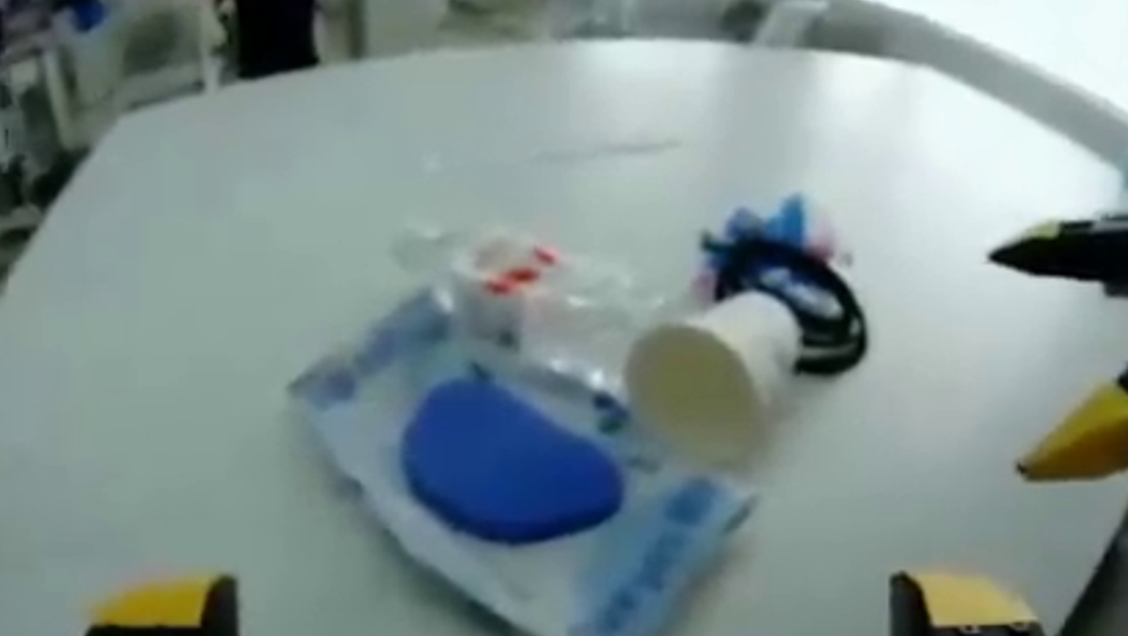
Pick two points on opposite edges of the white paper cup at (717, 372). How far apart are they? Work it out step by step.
Physical size ≈ 6.6 cm
Opposite edges: (639, 340), (776, 396)
Size in the image = √((776 - 639)² + (396 - 340)²) = 148 px
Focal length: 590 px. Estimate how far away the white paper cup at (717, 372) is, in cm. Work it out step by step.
Distance = focal length × physical size / size in the image = 590 × 6.6 / 148 = 26.3 cm
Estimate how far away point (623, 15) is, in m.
2.28
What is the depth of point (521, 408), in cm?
28.6
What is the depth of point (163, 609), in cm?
7.7
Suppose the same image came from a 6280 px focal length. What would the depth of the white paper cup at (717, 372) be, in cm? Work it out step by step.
Distance = focal length × physical size / size in the image = 6280 × 6.6 / 148 = 280.1 cm
